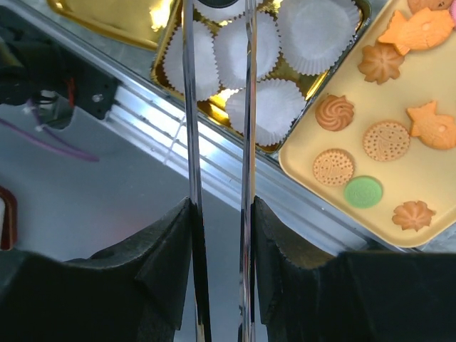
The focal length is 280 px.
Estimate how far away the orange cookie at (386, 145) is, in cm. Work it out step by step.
Real size ≈ 4.7 cm
Opposite edges: (386, 120), (386, 160)
Size in pixels = 160 − 120 = 40 px
Depth = focal length × real size ÷ size in pixels = 280 × 4.7 ÷ 40 = 32.9 cm
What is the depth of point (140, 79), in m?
0.377
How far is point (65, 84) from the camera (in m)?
0.392
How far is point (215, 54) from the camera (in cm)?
30.6
